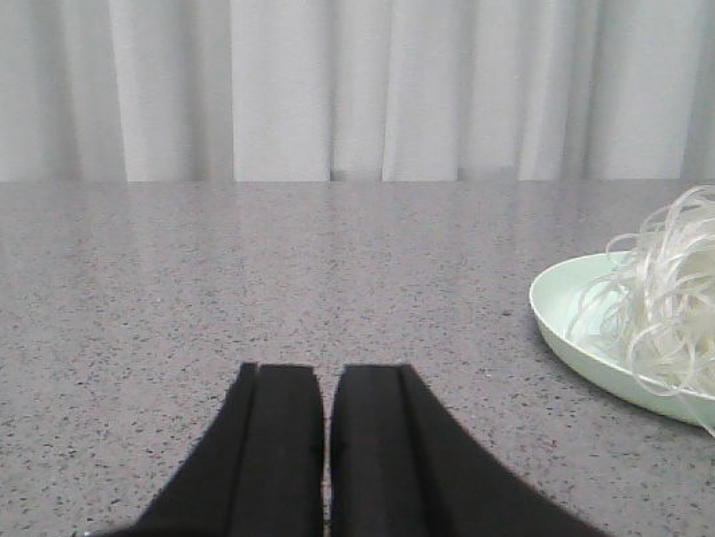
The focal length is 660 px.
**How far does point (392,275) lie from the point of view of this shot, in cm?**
Estimated at 45.6 centimetres.

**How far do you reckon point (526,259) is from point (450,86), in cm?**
Around 27.6 centimetres, point to point.

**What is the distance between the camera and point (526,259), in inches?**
I'd estimate 19.1 inches.

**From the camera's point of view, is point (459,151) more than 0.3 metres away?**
Yes

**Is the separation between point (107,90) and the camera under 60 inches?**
Yes

